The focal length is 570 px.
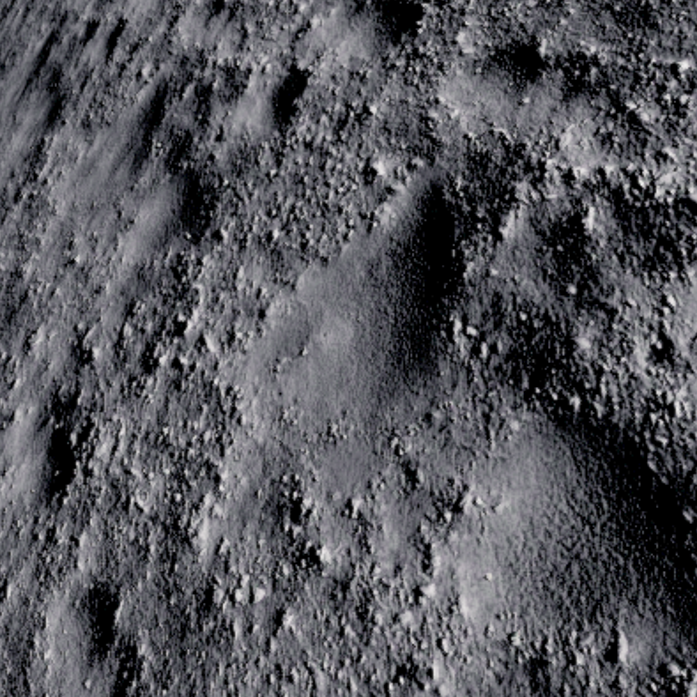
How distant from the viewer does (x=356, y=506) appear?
275 centimetres

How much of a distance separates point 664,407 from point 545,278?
842mm

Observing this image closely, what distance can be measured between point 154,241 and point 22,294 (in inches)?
75.5

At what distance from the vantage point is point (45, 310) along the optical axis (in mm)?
5531

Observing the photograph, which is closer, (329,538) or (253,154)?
(329,538)

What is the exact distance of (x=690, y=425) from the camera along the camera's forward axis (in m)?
2.04

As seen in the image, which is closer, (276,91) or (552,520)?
(552,520)

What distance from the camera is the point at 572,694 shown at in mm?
1906

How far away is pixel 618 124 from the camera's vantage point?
279cm

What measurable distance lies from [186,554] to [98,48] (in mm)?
6956

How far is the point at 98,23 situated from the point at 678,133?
799cm

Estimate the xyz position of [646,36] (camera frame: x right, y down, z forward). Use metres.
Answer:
(1.59, -1.66, 2.92)

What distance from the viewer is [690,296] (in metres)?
2.24

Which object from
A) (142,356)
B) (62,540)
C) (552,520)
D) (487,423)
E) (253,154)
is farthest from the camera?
(253,154)

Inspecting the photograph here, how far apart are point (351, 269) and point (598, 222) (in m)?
1.44

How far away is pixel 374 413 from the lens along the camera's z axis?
2.92 m

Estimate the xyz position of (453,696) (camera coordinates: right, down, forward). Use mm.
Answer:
(418, 1363, 2135)

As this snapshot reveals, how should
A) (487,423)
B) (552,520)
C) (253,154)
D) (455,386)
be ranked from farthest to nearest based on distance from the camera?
1. (253,154)
2. (455,386)
3. (487,423)
4. (552,520)

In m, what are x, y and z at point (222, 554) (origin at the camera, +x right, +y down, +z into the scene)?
(-0.67, 1.12, 3.11)

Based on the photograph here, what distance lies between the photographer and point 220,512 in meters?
3.25

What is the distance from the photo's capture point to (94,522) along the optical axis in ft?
12.6

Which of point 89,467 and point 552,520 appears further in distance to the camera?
point 89,467

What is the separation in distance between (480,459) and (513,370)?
439 mm
